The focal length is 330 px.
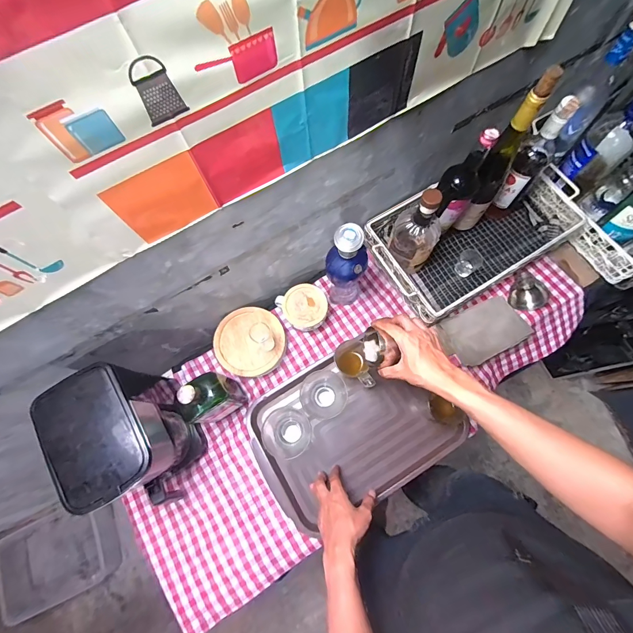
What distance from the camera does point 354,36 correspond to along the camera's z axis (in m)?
0.359

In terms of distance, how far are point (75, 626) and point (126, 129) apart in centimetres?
180.5

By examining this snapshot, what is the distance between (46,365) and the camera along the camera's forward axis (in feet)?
1.764

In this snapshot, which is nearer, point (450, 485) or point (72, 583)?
point (450, 485)

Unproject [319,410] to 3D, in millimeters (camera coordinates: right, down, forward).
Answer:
(6, 201, 708)

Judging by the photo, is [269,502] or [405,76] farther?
[269,502]

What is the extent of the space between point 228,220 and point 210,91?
0.612ft

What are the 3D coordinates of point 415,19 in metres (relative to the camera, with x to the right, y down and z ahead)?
(0.114, -0.342, 0.381)

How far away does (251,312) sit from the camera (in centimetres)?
74.3

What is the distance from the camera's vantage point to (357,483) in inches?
26.24

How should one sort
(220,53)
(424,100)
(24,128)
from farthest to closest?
(424,100), (220,53), (24,128)

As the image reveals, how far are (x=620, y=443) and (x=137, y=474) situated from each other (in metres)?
1.619

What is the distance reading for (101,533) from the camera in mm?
1167

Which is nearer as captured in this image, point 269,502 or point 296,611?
point 269,502

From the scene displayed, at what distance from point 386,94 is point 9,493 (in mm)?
1310

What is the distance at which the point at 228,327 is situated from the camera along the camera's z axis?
730mm

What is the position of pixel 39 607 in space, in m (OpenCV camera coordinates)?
(-1.007, 1.057, 1.200)

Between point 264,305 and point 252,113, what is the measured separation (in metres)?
0.445

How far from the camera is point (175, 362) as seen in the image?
2.447ft

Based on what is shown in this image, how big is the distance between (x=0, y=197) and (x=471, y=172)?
0.645 m

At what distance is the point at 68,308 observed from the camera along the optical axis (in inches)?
18.49

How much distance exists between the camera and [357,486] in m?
0.664

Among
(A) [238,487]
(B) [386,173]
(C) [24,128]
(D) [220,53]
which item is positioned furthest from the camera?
(A) [238,487]
